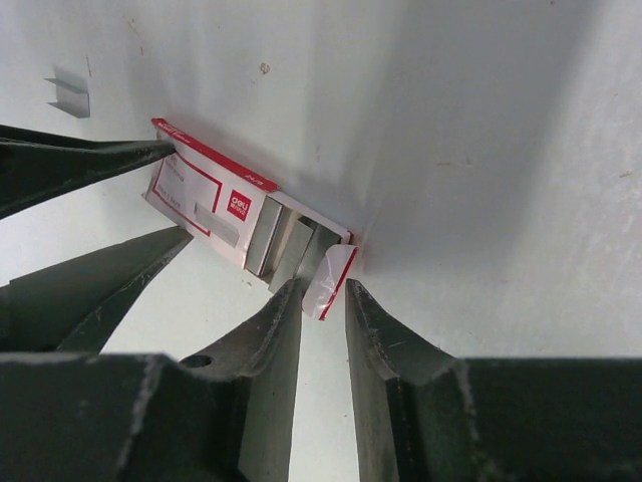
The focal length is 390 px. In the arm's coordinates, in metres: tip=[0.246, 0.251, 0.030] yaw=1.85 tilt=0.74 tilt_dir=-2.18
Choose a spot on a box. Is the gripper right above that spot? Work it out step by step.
Box: at (233, 208)
Going straight down, the gripper lands at: (323, 288)
Gap right in the picture ≈ -0.040 m
Gap up in the picture ≈ 0.027 m
Picture right, in the arm's axes = (cos(yaw), sin(yaw)) = (cos(1.85), sin(1.85)) = (-0.276, 0.961)
Picture up, in the arm's axes = (-sin(yaw), cos(yaw)) = (-0.961, -0.276)
Move = gap right * picture right + gap up * picture up = -0.040 * (-0.276, 0.961) + 0.027 * (-0.961, -0.276) = (-0.015, -0.046) m
Goal = tip + move = (0.246, 0.251) + (-0.015, -0.046) = (0.231, 0.205) m
Distance to move = sqrt((-0.015)^2 + (-0.046)^2) = 0.048 m
Lined up (within 0.02 m)? 0.048 >= 0.02, so no
